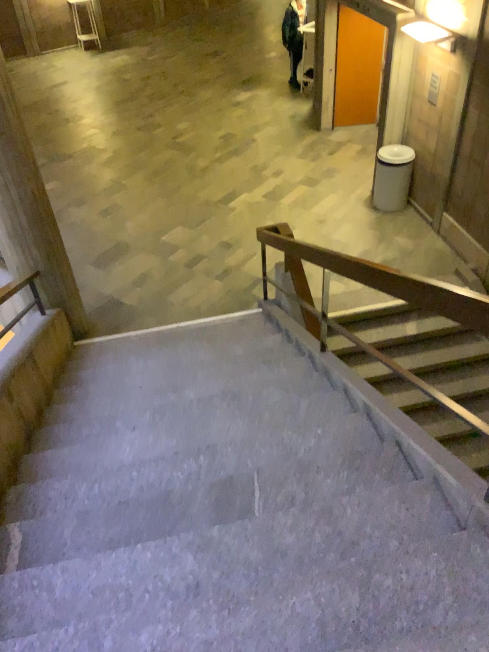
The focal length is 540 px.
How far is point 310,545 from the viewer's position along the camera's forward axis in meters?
2.00

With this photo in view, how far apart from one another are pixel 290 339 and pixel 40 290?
2.35 metres

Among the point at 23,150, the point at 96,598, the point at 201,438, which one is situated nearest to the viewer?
the point at 96,598

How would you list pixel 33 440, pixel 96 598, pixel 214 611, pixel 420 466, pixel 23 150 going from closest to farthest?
pixel 214 611 < pixel 96 598 < pixel 420 466 < pixel 33 440 < pixel 23 150

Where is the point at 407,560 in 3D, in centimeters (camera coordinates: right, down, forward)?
(56, 83, 185)

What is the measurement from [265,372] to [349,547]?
192cm

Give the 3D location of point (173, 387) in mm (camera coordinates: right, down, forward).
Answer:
(-486, 472, 3748)

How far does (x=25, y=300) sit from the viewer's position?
417 centimetres

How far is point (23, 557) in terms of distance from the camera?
220 cm

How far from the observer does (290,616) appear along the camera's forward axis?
1.70 meters

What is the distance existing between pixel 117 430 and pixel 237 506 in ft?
3.82

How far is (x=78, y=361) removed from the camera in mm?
4605

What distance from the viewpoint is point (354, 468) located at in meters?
2.47

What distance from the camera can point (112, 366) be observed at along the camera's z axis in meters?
4.37

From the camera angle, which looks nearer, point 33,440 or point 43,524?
point 43,524

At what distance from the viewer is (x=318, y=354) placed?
3939mm

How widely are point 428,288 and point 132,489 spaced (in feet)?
5.30

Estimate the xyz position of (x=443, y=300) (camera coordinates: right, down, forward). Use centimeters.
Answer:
(75, -7, 202)

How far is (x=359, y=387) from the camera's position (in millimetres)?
3029

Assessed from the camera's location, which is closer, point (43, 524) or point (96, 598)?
point (96, 598)

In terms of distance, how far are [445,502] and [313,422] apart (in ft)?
3.00

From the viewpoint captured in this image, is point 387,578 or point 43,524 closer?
point 387,578

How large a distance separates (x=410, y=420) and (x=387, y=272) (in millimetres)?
725
